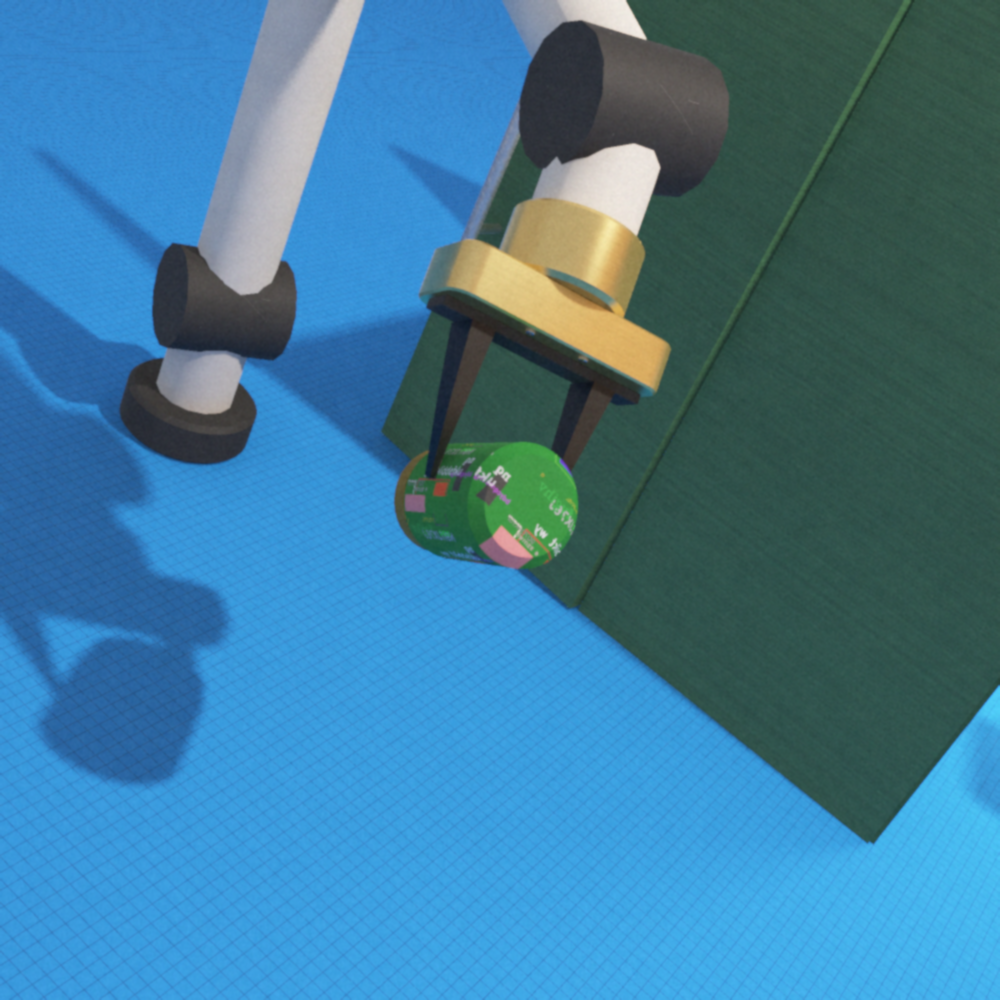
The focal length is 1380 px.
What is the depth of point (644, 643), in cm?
106.8
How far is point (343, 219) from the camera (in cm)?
153.6
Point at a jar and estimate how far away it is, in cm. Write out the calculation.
Position in the image: (489, 504)
Endpoints: (486, 443), (486, 564)
Size in pixels = 564 - 443 = 121 px
True size ≈ 5.9 cm
Depth = focal length × true size / size in pixels = 1380 × 5.9 / 121 = 67.3 cm
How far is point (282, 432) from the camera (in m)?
1.136
